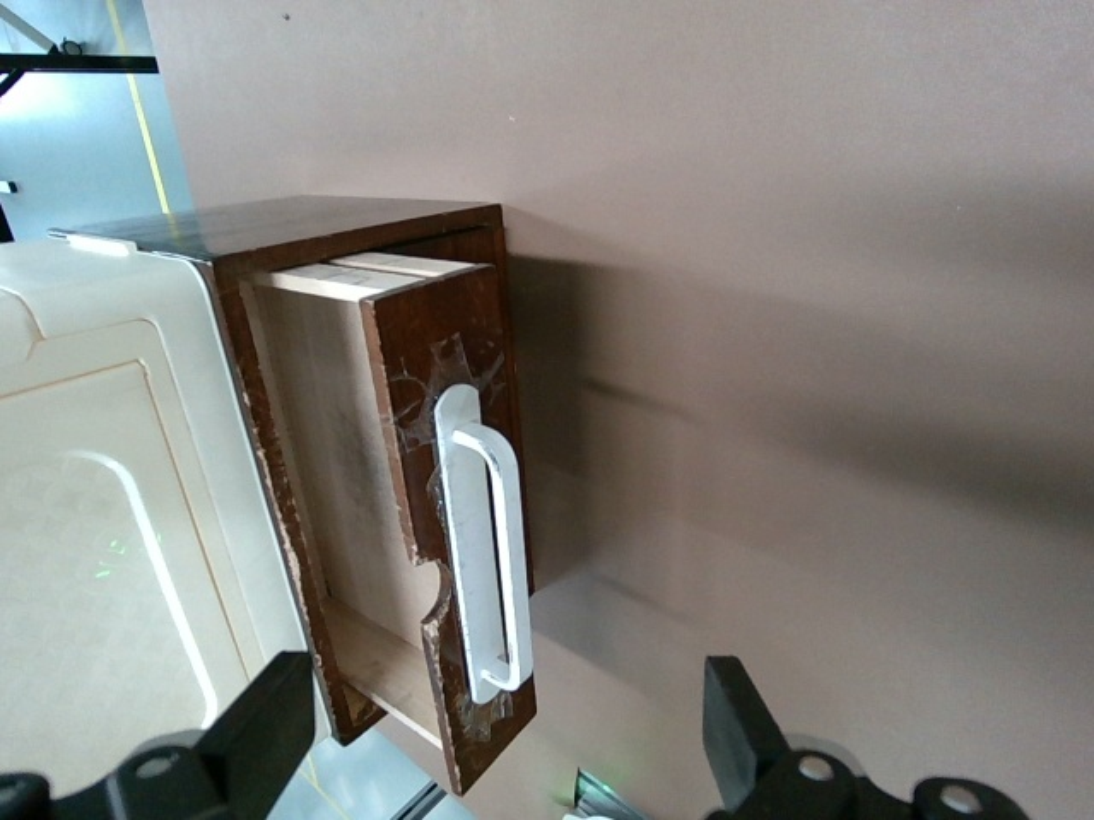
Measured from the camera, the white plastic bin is 350 millimeters away.
